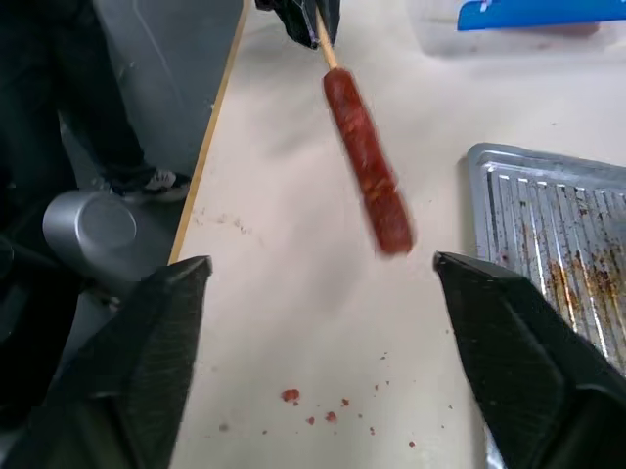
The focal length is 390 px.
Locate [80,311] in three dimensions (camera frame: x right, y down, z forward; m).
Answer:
(-0.221, 0.076, 0.374)

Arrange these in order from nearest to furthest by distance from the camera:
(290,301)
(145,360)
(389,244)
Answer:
1. (145,360)
2. (389,244)
3. (290,301)

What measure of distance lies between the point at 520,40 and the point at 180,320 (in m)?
0.401

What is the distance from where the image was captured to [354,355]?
0.656 feet

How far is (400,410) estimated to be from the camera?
0.185 meters

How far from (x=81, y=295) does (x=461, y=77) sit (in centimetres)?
41.0

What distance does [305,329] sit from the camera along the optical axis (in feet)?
0.684

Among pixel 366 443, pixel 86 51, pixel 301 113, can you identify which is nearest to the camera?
pixel 366 443

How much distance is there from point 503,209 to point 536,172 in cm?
4.3

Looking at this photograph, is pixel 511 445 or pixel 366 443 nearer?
pixel 511 445

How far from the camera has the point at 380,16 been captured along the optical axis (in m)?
0.372

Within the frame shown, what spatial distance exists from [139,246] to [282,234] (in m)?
0.228

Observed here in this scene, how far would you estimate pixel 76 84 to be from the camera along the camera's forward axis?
2.896ft

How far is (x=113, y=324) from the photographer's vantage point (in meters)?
0.066

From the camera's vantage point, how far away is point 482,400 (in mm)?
76

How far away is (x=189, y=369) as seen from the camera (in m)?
0.081

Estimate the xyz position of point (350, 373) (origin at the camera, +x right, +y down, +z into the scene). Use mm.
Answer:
(22, 71, 195)

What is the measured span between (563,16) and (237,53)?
0.275 m

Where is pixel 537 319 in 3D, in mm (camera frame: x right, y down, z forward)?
(39, 15, 66)

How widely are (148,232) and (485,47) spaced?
1.247 feet

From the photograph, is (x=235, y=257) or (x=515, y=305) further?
(x=235, y=257)

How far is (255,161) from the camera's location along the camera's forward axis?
277 millimetres
